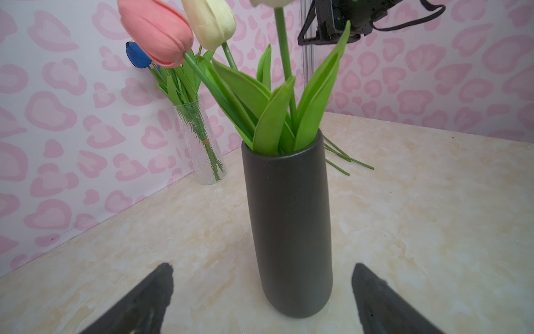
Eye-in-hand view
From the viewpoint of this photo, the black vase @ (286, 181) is 13.9 cm away.
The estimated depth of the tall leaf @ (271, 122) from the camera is 12.8 cm.
